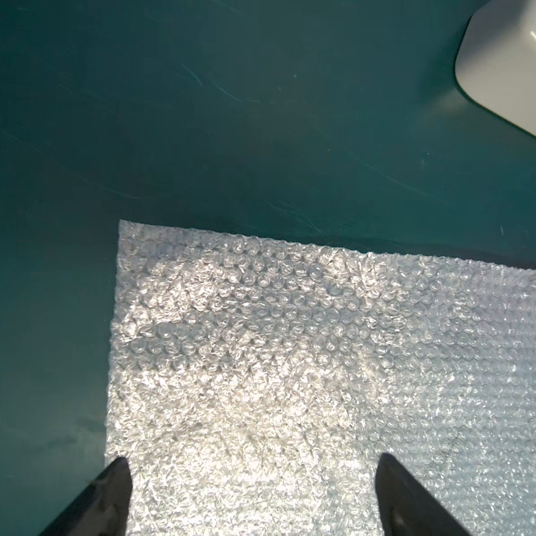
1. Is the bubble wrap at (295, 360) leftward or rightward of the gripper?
I'd say right.
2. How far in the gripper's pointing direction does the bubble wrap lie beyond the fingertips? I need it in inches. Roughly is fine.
About 4 inches.
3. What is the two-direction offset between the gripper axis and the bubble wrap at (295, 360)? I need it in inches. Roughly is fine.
Move the gripper 1 inch to the right and 2 inches down.
